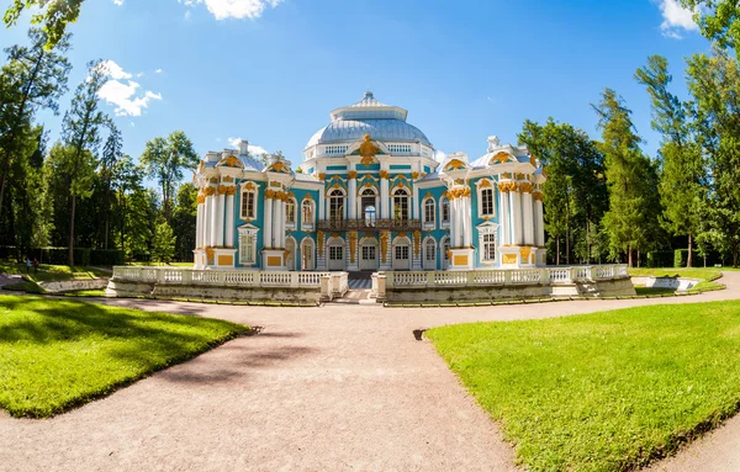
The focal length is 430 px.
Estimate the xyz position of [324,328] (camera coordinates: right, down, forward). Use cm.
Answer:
(-110, 227, 1055)

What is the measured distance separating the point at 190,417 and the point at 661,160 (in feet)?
140

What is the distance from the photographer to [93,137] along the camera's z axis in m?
32.0

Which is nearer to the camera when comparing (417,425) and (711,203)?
(417,425)

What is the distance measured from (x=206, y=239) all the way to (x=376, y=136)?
14382mm

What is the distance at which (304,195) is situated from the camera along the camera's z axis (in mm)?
30500

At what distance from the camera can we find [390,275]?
1683 cm

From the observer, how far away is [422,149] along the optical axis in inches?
1241

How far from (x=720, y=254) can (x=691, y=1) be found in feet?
84.0

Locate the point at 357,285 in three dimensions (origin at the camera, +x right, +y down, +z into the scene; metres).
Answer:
(-0.69, 2.61, 22.80)

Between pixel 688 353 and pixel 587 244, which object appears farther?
pixel 587 244

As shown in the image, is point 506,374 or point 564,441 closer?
point 564,441

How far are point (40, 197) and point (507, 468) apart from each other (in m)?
42.4

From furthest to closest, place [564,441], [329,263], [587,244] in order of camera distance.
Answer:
[587,244] > [329,263] > [564,441]

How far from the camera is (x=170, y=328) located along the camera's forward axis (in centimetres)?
906

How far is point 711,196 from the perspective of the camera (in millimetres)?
27781

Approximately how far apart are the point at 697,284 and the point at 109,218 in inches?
1818

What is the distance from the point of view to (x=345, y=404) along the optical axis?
17.1 ft

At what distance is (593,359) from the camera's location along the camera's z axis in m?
6.07

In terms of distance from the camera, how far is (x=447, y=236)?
29.4m

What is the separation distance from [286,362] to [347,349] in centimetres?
141

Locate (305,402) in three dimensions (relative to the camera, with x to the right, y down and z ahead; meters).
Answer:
(-0.79, 2.04, 5.28)

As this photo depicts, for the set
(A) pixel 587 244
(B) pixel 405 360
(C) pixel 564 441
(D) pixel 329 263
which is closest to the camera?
(C) pixel 564 441
